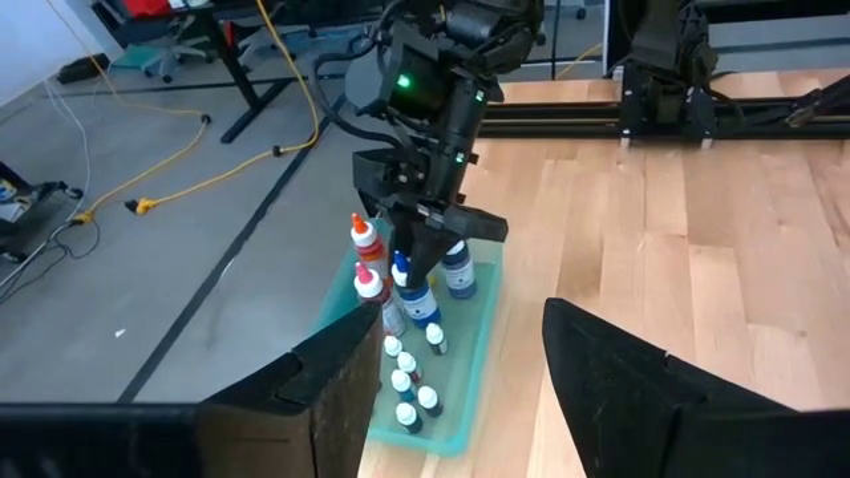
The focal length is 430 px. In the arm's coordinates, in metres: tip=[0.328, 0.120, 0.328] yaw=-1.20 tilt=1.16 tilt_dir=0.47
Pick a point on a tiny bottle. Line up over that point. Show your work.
Tiny bottle: at (429, 400)
Spot straight below the gripper: below the picture
Offset right in the picture ≈ -0.076 m
Offset up in the picture ≈ 0.125 m
Picture right, in the arm's axes = (cos(yaw), sin(yaw)) = (cos(-1.20), sin(-1.20)) = (0.362, -0.932)
Picture up, in the arm's axes = (-sin(yaw), cos(yaw)) = (0.932, 0.362)
Move = offset right · picture right + offset up · picture up = -0.076 · (0.362, -0.932) + 0.125 · (0.932, 0.362) = (0.089, 0.116) m
Target = tip + move = (0.328, 0.120) + (0.089, 0.116) = (0.417, 0.236) m
Length of the move = √(0.089² + 0.116²) = 0.146 m
Already lined up (within 0.02 m)? 0.146 ≥ 0.02, so no
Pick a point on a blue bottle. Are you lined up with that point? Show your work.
Blue bottle: at (417, 298)
Spot straight below the gripper: below the picture
Offset right in the picture ≈ -0.082 m
Offset up in the picture ≈ 0.225 m
Picture right, in the arm's axes = (cos(yaw), sin(yaw)) = (cos(-1.20), sin(-1.20)) = (0.362, -0.932)
Picture up, in the arm's axes = (-sin(yaw), cos(yaw)) = (0.932, 0.362)
Move = offset right · picture right + offset up · picture up = -0.082 · (0.362, -0.932) + 0.225 · (0.932, 0.362) = (0.180, 0.158) m
Target = tip + move = (0.328, 0.120) + (0.180, 0.158) = (0.508, 0.278) m
Length of the move = √(0.180² + 0.158²) = 0.240 m
Lined up (within 0.02 m)? 0.240 ≥ 0.02, so no
